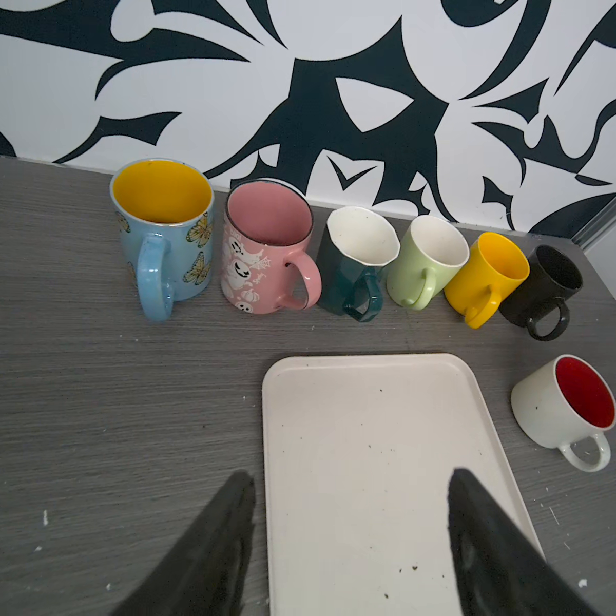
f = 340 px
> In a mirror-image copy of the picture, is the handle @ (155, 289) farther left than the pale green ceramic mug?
no
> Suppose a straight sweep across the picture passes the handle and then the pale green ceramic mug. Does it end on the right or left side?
right
